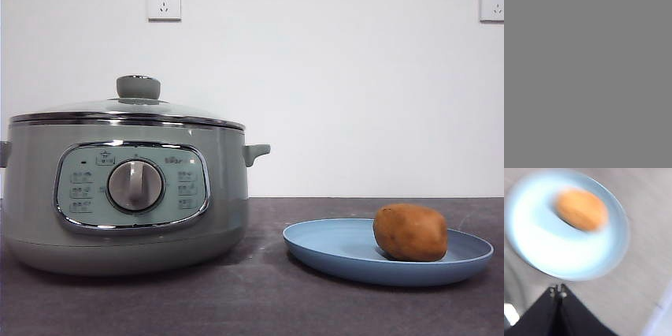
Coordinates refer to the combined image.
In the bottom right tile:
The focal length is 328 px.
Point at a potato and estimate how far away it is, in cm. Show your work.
Location: (581, 209)
Endpoints: (556, 197), (607, 222)
Size in pixels = √((607 - 556)² + (222 - 197)²) = 57 px
Physical size ≈ 9.5 cm
Depth = focal length × physical size / size in pixels = 328 × 9.5 / 57 = 54.7 cm
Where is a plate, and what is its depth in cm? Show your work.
Location: (539, 236)
Endpoints: (508, 192), (623, 256)
Size in pixels = √((623 - 508)² + (256 - 192)²) = 132 px
Physical size ≈ 22.0 cm
Depth = focal length × physical size / size in pixels = 328 × 22.0 / 132 = 54.7 cm
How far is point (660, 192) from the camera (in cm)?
60.8
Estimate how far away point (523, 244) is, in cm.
52.2
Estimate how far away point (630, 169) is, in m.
0.621
